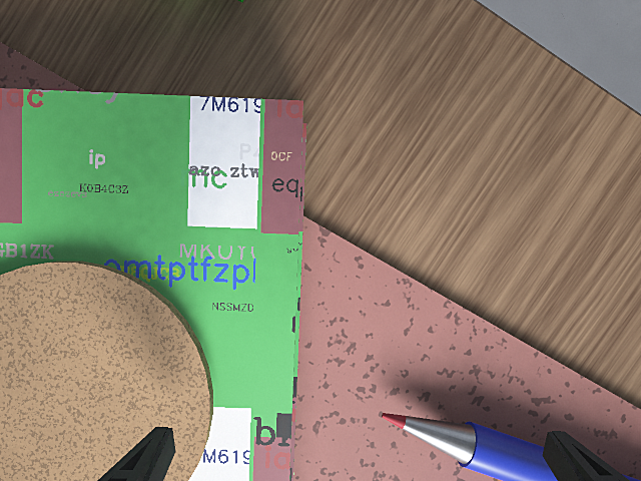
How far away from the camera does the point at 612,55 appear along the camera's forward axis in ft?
2.621

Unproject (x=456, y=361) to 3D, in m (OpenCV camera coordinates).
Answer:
(0.052, 0.046, 0.160)

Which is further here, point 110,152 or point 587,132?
point 587,132

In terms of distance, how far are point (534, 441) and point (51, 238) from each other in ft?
0.609

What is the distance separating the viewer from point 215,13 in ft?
0.511

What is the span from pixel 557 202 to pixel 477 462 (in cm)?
10.0

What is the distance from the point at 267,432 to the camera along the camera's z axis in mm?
130

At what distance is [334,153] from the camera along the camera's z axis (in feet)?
0.520

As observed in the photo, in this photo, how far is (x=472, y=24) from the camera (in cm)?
15.6

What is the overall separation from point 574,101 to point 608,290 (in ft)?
0.241

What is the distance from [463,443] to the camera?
0.485 ft

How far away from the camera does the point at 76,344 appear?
4.88 inches

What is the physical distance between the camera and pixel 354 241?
0.526ft

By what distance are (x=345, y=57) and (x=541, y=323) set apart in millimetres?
127

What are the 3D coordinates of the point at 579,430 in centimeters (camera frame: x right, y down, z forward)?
(10.0, 7.4, 16.2)

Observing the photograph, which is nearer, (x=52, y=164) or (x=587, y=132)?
(x=52, y=164)

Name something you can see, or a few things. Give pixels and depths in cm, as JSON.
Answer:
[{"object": "book", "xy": [178, 233], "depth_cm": 12.6}, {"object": "coaster", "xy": [94, 373], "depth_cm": 12.4}]
